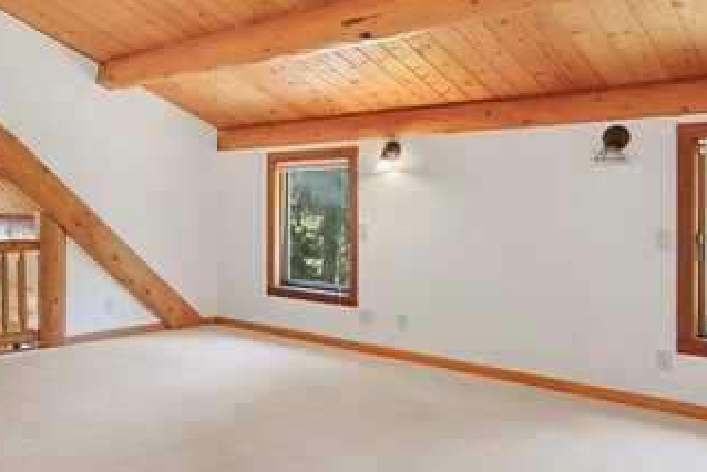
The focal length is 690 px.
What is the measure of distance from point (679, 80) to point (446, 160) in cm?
151

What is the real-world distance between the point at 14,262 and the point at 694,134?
208 inches

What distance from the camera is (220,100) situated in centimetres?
578

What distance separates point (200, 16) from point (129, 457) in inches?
109

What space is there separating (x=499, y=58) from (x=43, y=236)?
355 cm

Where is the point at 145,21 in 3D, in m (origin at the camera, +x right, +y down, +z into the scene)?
(-1.43, -1.48, 4.52)

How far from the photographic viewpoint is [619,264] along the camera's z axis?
4579mm

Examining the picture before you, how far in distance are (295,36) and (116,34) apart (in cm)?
155

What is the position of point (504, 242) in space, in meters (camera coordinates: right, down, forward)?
(0.97, 0.03, 4.99)

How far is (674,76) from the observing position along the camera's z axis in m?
4.28

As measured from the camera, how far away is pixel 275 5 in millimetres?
4133

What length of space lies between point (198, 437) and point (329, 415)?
2.62 ft

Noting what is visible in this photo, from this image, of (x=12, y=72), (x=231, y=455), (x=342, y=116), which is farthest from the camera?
(x=342, y=116)

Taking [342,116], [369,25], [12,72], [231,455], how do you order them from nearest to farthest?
[231,455]
[369,25]
[12,72]
[342,116]

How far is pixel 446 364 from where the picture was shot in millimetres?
5247

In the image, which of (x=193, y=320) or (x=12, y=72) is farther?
(x=193, y=320)

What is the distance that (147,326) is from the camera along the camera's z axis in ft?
19.7

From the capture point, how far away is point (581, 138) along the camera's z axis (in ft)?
15.3

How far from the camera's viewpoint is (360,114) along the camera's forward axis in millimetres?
5551

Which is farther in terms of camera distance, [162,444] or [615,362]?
[615,362]

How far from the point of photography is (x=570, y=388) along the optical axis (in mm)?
4756

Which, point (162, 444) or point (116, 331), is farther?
point (116, 331)

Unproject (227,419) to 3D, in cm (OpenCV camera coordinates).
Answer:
(-68, 97, 369)
